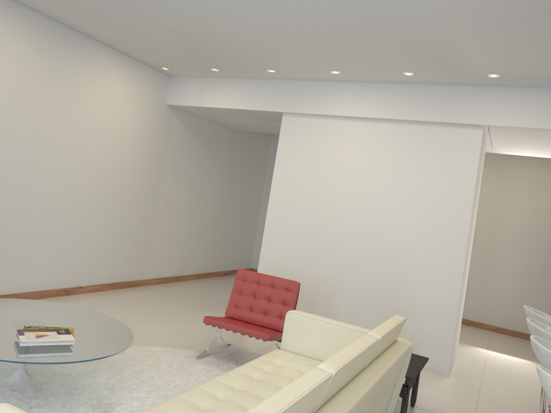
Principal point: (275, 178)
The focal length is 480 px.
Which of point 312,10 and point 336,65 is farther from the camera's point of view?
point 336,65

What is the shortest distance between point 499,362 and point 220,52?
5227 mm

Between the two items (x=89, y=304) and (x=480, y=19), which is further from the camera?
(x=89, y=304)

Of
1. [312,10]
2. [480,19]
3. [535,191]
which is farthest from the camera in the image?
[535,191]

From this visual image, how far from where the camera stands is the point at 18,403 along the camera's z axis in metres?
3.09

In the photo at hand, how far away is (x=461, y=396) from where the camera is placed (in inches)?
181

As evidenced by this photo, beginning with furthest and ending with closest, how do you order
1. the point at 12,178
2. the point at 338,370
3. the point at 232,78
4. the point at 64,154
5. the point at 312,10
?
the point at 232,78 > the point at 64,154 > the point at 12,178 > the point at 312,10 > the point at 338,370

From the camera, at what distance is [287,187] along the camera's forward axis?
20.5 feet

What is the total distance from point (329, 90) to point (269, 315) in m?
2.91

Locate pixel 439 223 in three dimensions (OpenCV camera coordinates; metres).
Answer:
(1.85, 0.51, 5.36)

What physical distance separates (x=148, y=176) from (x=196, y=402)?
4.84 m

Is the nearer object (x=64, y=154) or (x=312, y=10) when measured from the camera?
(x=312, y=10)

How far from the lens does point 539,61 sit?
14.1ft

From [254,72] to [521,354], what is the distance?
5424mm

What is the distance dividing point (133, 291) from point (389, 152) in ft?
13.2

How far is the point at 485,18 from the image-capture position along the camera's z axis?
11.8 ft

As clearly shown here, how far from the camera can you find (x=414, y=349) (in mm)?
5319

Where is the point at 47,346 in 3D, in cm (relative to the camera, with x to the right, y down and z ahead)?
(-148, 109, 310)

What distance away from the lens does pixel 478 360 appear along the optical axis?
237 inches

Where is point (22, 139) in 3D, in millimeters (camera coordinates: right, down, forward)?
(-2754, -429, 5181)

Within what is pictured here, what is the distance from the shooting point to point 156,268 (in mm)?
7441

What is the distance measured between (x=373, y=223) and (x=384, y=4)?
2794 millimetres

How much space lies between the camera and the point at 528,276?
7913mm
